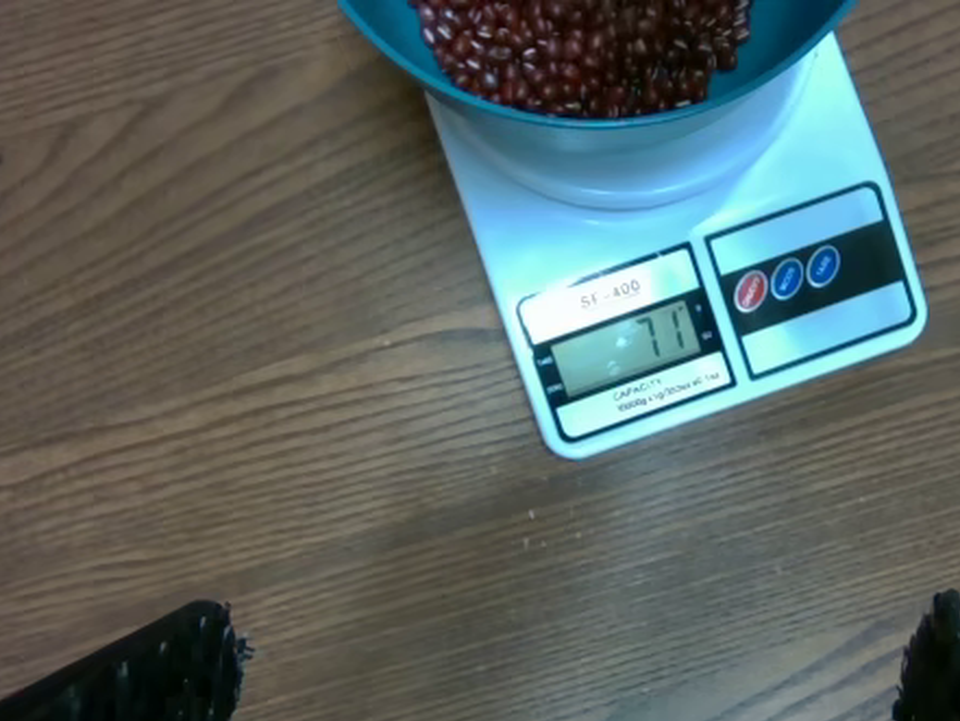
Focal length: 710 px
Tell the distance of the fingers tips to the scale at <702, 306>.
approximately 0.182 m
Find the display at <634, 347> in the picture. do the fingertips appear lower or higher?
lower
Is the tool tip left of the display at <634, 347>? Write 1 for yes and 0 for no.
1
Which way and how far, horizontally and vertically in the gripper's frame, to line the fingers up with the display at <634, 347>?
right by 0.019 m, then down by 0.027 m
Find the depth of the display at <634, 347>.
approximately 0.260 m
